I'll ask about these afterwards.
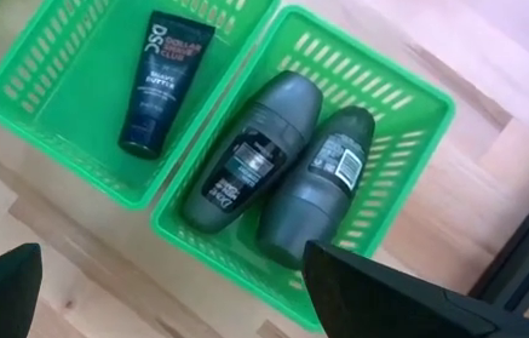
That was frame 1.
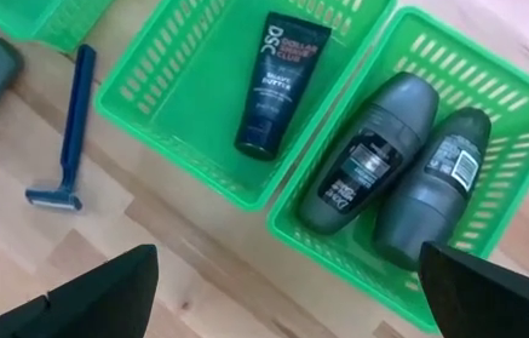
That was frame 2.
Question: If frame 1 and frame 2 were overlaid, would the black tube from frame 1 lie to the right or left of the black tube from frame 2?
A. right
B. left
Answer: B

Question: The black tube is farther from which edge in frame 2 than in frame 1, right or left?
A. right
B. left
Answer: B

